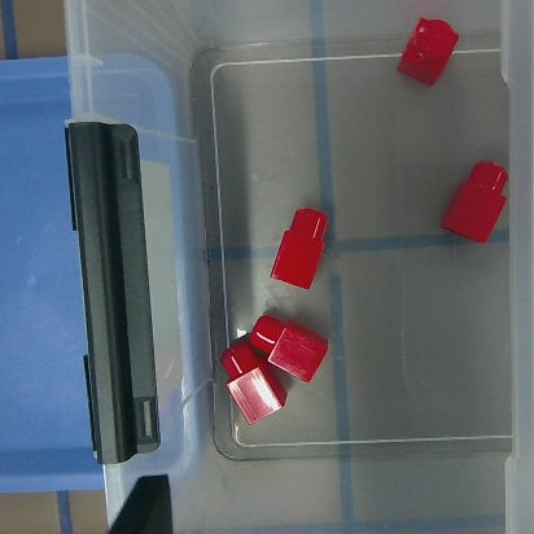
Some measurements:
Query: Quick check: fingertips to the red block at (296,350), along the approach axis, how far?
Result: Estimated 28.1 centimetres.
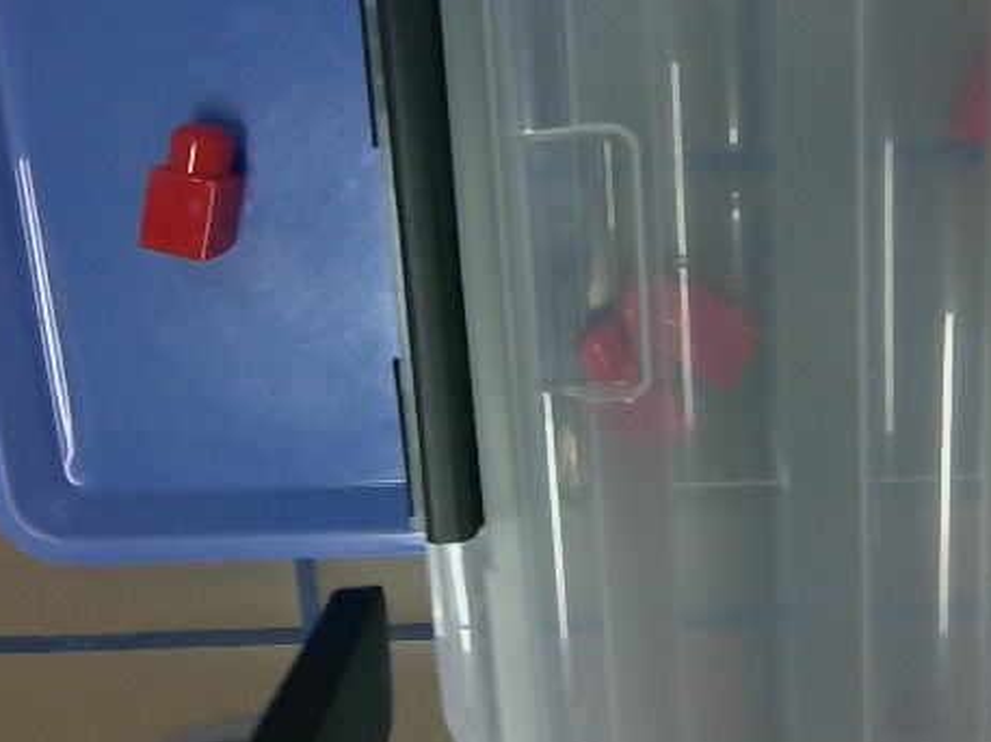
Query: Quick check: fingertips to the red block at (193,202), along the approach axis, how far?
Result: Estimated 28.3 centimetres.
